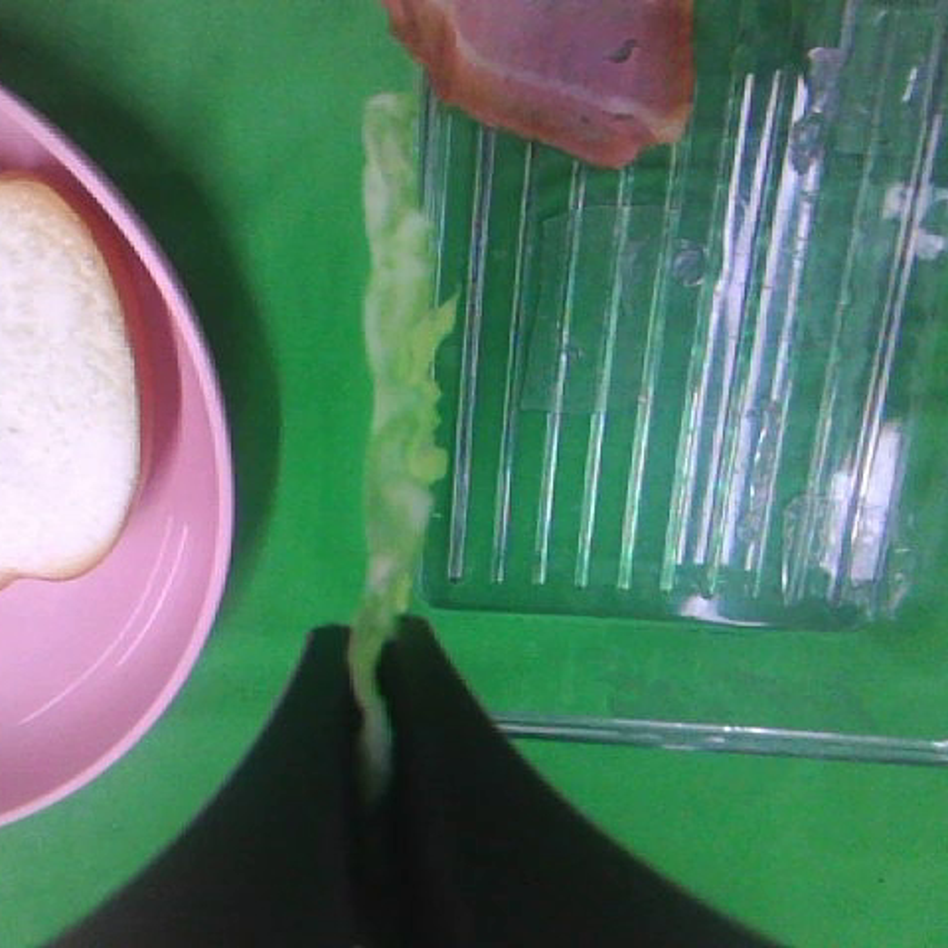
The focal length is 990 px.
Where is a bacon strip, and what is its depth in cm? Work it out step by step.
Location: (589, 78)
Opposite edges: (433, 83), (694, 83)
Size in the image = 694 - 433 = 261 px
Physical size ≈ 5.8 cm
Distance from the camera = focal length * physical size / size in the image = 990 * 5.8 / 261 = 22.0 cm
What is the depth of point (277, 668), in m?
0.278
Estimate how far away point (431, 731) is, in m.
0.090
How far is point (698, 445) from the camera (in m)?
0.251
